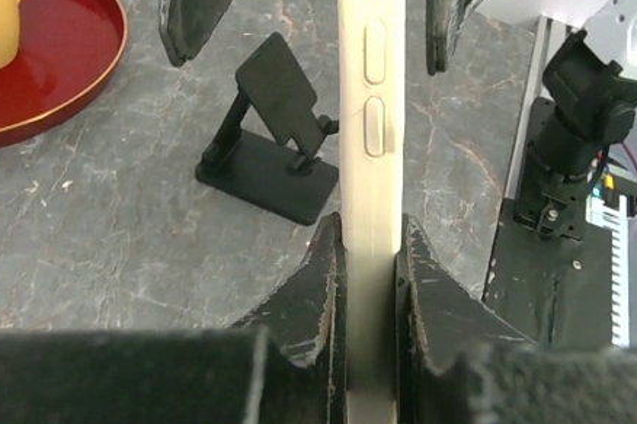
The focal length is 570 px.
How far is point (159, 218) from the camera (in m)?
0.459
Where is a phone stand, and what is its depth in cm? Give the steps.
Position in the image: (285, 196)
Edge pixels: (254, 203), (306, 78)
Size in the image = √((306 − 254)² + (203 − 78)²) = 135 px
Real size ≈ 11.6 cm
Depth = focal length × real size / size in the image = 570 × 11.6 / 135 = 49.0 cm
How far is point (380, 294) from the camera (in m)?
0.092
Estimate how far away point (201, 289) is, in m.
0.425
